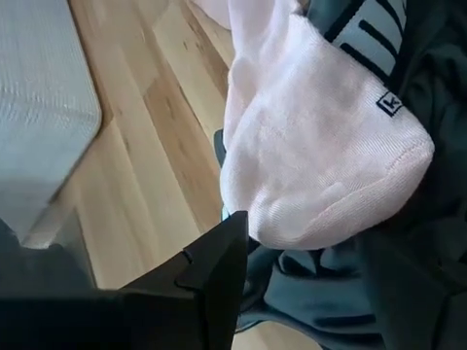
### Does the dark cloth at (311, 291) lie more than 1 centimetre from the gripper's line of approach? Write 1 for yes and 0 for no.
1

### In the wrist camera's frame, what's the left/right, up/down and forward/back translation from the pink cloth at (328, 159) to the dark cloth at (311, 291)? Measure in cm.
Left by 0.4 centimetres, down by 5.0 centimetres, forward by 1.4 centimetres

